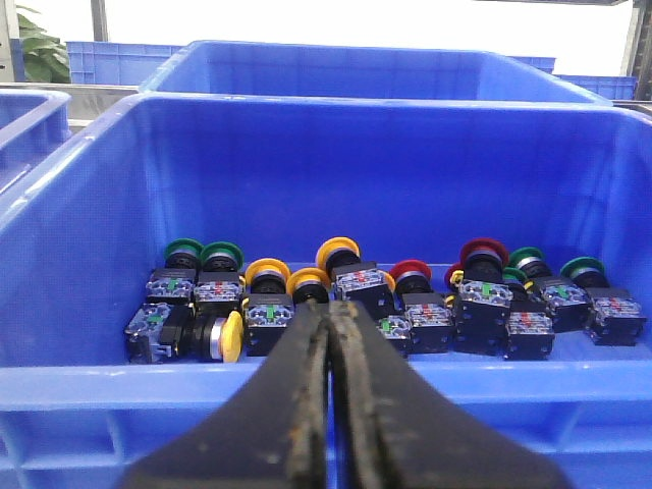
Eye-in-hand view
In camera coordinates, the spot at pixel 188,197 has a depth of 17.3 in.
Of the two, the spot at pixel 389,214 and the spot at pixel 116,430, the one nearest the camera is the spot at pixel 116,430.
In camera coordinates, the spot at pixel 16,152 has a depth of 12.4 in.
distance from the spot at pixel 430,85 to the spot at pixel 554,249 is roughly 13.6 in
The spot at pixel 389,214 and the spot at pixel 188,197 sit about 7.1 in from each other.
The real-world distance between the spot at pixel 116,430 and the spot at pixel 383,97 is approximately 25.9 in.
